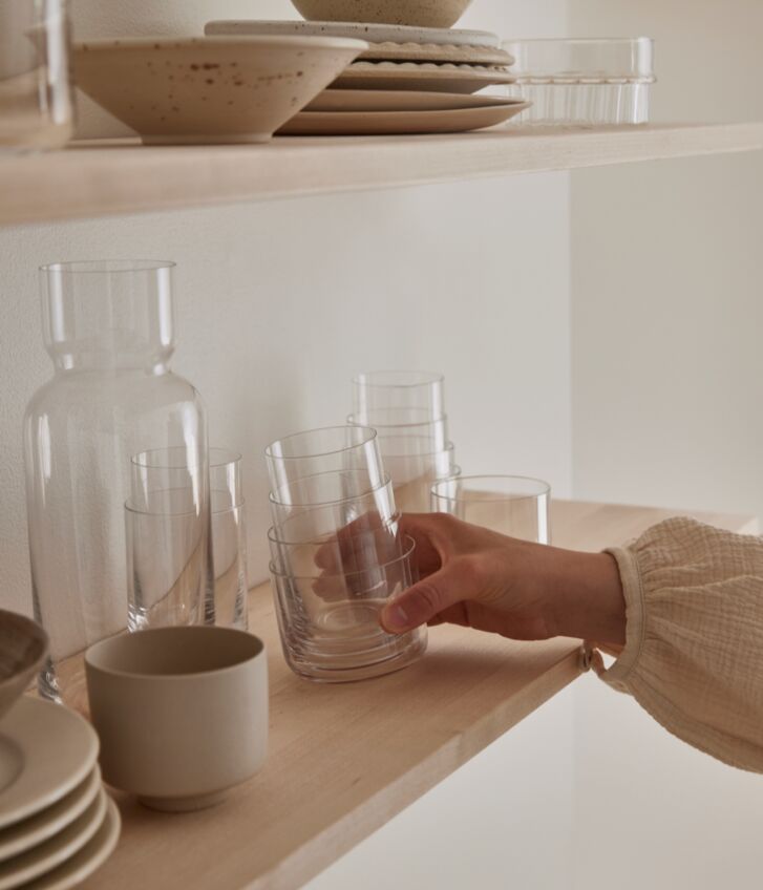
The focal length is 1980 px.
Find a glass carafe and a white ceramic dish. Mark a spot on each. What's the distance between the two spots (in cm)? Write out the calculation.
Glass carafe: pixel (97, 446), depth ≈ 129.7 cm
White ceramic dish: pixel (355, 32), depth ≈ 131.3 cm
Gap across the image ≈ 32.3 cm
Depth gap = 131.3 - 129.7 = 1.6 cm
Straight-line distance = √(gap across the image² + depth gap²) = √(32.3² + 1.6²) = 32.3 cm
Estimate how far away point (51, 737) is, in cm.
112.8
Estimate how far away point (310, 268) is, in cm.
171.4
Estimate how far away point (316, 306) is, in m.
1.735
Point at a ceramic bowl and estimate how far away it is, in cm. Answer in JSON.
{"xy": [209, 84], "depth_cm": 111.2}
